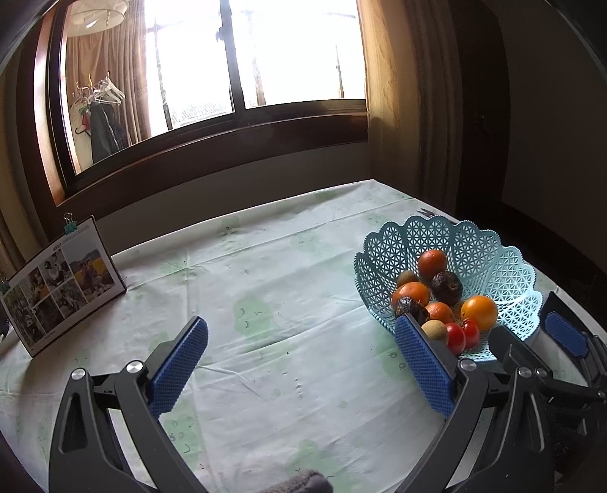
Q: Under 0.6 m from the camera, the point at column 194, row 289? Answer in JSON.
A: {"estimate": true}
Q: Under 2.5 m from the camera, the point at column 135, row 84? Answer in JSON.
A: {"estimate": true}
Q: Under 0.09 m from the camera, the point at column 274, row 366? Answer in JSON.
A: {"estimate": false}
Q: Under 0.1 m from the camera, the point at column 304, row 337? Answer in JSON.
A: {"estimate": false}
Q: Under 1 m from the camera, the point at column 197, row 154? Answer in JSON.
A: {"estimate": true}
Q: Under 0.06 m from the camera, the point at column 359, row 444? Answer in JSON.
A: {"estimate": false}
